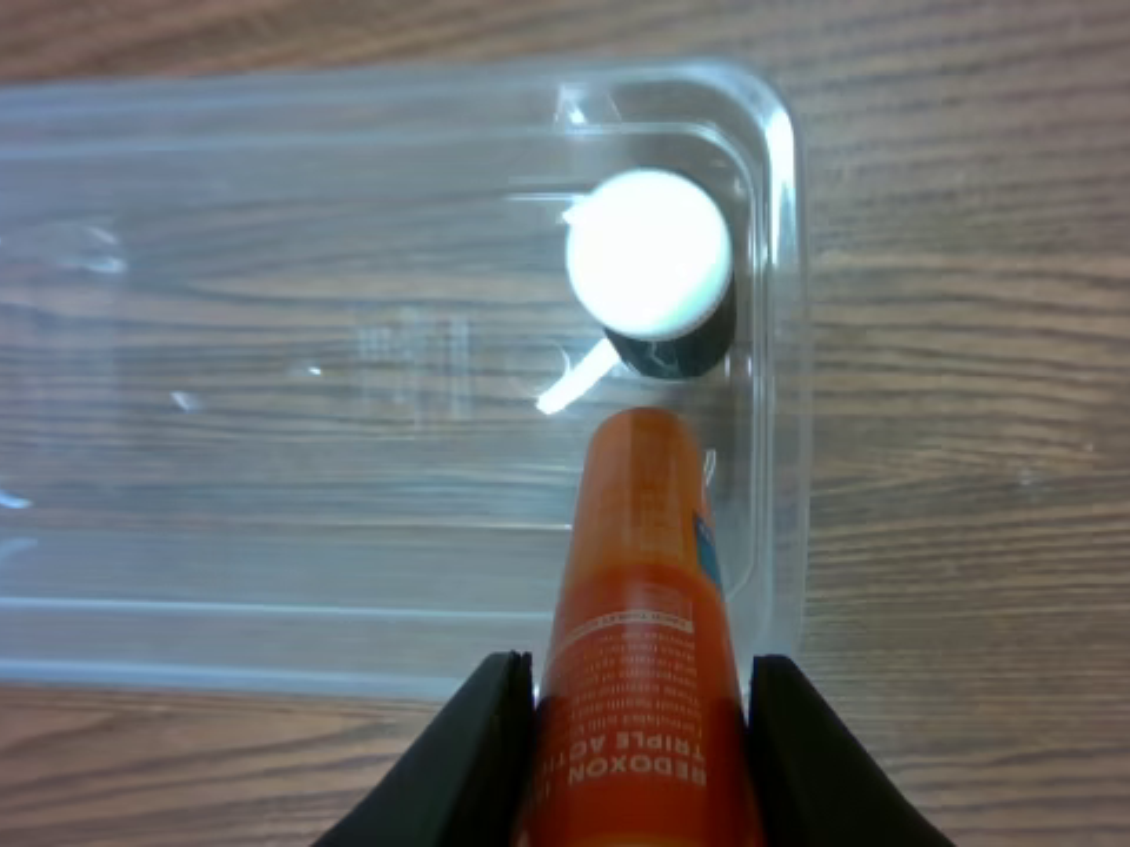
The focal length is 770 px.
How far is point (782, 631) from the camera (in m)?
0.257
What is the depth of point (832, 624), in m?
0.255
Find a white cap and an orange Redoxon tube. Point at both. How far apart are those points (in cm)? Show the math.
White cap: pixel (648, 236), depth ≈ 13.3 cm
Orange Redoxon tube: pixel (636, 768), depth ≈ 7.6 cm
Difference across the image ≈ 6.7 cm
Depth difference = 13.3 − 7.6 = 5.7 cm
Total distance = √(difference across the image² + depth difference²) = √(6.7² + 5.7²) = 8.8 cm
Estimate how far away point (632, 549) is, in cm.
11.6
